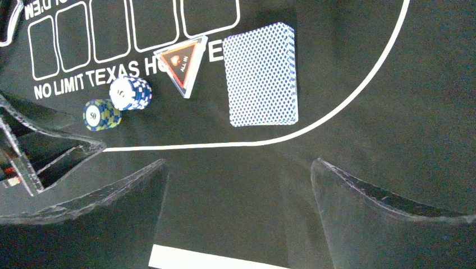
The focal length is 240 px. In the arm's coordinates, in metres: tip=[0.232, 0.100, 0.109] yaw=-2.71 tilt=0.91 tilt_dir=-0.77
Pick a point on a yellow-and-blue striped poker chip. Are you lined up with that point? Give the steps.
Yellow-and-blue striped poker chip: pixel (101, 116)
Going straight down, the gripper lands at: (284, 147)
Offset right in the image ≈ -0.225 m
Offset up in the image ≈ 0.035 m
Image right, in the arm's axes = (cos(yaw), sin(yaw)) = (cos(-2.71), sin(-2.71)) = (-0.908, -0.418)
Image up, in the arm's axes = (-sin(yaw), cos(yaw)) = (0.418, -0.908)
Move = offset right × image right + offset up × image up = -0.225 × (-0.908, -0.418) + 0.035 × (0.418, -0.908) = (0.219, 0.062) m
New position = tip + move = (0.232, 0.100) + (0.219, 0.062) = (0.451, 0.162) m
Distance to move = √(0.219² + 0.062²) = 0.228 m
Lined up (within 0.02 m)? 0.228 ≥ 0.02, so no
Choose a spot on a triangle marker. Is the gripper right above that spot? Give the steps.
Triangle marker: pixel (179, 58)
Going straight down, the gripper lands at: (284, 147)
Offset right in the image ≈ -0.117 m
Offset up in the image ≈ 0.099 m
Image right, in the arm's axes = (cos(yaw), sin(yaw)) = (cos(-2.71), sin(-2.71)) = (-0.908, -0.418)
Image up, in the arm's axes = (-sin(yaw), cos(yaw)) = (0.418, -0.908)
Move = offset right × image right + offset up × image up = -0.117 × (-0.908, -0.418) + 0.099 × (0.418, -0.908) = (0.148, -0.041) m
New position = tip + move = (0.232, 0.100) + (0.148, -0.041) = (0.380, 0.059) m
Distance to move = √(0.148² + (-0.041)²) = 0.154 m
Lined up (within 0.02 m)? 0.154 ≥ 0.02, so no
